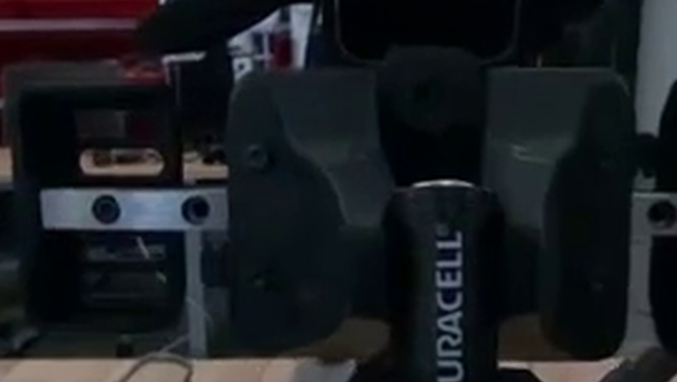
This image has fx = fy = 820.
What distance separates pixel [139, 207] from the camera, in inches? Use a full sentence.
In this image, the depth of pixel [139, 207] is roughly 6.9 inches.

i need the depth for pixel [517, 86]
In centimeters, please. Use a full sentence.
Pixel [517, 86] has a depth from the camera of 16.0 centimeters.

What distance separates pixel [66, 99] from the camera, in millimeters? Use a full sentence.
The distance between the lens and pixel [66, 99] is 181 millimeters.

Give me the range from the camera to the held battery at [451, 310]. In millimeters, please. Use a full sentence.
From the lens, the held battery at [451, 310] is about 96 millimeters away.

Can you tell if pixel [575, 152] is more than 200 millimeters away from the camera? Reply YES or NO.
NO

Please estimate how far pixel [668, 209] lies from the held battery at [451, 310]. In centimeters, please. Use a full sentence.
The vector from pixel [668, 209] to the held battery at [451, 310] has a length of 9.5 centimeters.

